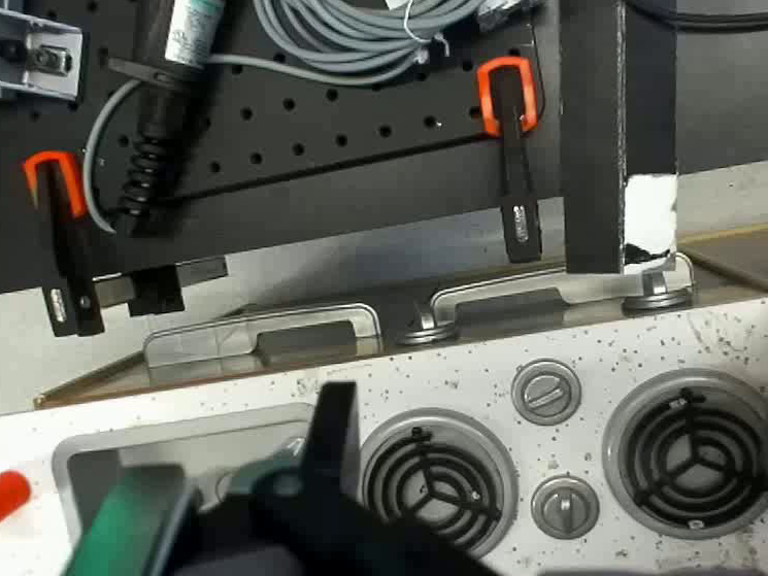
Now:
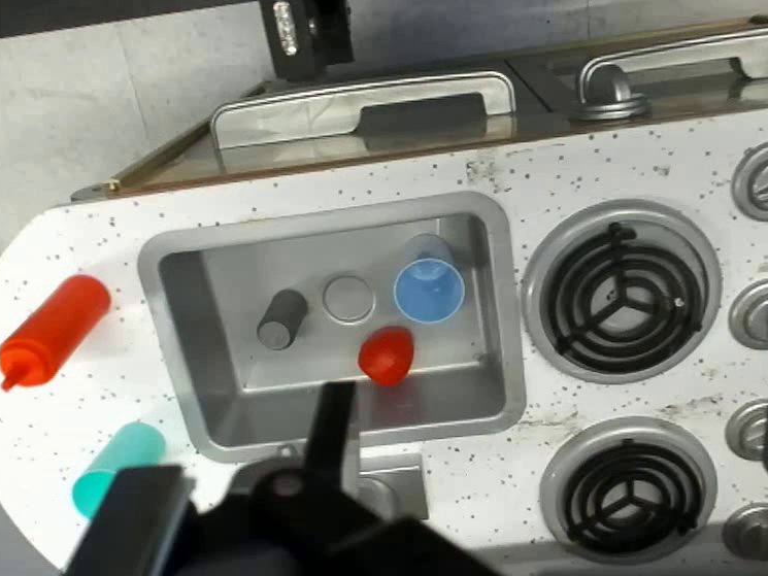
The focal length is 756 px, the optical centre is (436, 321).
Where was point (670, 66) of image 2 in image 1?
[500, 297]
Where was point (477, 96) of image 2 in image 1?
[348, 323]
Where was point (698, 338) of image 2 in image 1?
[503, 528]
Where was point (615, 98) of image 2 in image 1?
[423, 326]
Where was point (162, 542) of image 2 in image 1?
on the gripper
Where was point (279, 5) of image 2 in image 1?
[53, 293]
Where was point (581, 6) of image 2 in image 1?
hidden
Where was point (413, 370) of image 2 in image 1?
hidden
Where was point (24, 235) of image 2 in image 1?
out of view
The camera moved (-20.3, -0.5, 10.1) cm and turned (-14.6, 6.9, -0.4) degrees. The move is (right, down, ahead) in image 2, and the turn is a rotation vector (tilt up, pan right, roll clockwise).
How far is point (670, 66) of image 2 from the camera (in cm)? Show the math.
Match in image 1: (500, 297)
Lens distortion: small
Without the rotation = (500, 297) rotated by (14.6, -6.9, 0.4) degrees = (410, 99)
Shift in x = 410 − 670 = -260 px
Pixels from centre = 410 − 436 = -26 px
Depth = (focal length × move right − pixels from centre × move ahead) ÷ shift = (756 × (-20.3) − (-26) × 10.1) ÷ (-260) = (-15346.8 − (-262.6)) ÷ (-260) = -15084.2 ÷ (-260) = 58.0 cm
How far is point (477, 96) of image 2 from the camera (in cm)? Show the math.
Match in image 1: (348, 323)
Lens distortion: small
Without the rotation = (348, 323) rotated by (14.6, -6.9, 0.4) degrees = (250, 123)
Shift in x = 250 − 477 = -227 px
Pixels from centre = 250 − 436 = -186 px
Depth = (focal length × move right − pixels from centre × move ahead) ÷ shift = (756 × (-20.3) − (-186) × 10.1) ÷ (-227) = (-15346.8 − (-1878.6)) ÷ (-227) = -13468.2 ÷ (-227) = 59.3 cm
